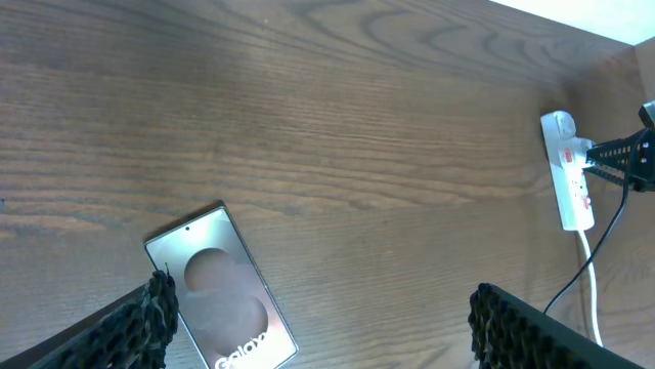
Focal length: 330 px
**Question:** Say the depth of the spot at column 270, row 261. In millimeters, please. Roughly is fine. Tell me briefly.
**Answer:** I'd estimate 341 mm.

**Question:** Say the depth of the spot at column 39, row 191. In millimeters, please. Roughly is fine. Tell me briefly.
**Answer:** I'd estimate 269 mm.

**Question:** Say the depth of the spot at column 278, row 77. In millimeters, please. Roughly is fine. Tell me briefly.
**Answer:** I'd estimate 380 mm.

